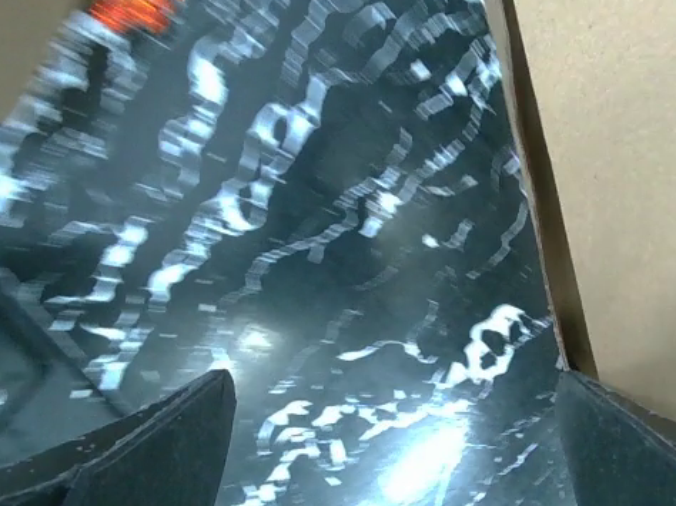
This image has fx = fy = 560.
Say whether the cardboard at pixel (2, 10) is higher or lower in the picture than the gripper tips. higher
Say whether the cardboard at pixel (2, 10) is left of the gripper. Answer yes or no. yes
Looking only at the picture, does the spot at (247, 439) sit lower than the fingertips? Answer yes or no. yes
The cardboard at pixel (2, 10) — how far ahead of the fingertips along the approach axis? approx. 22.9 cm
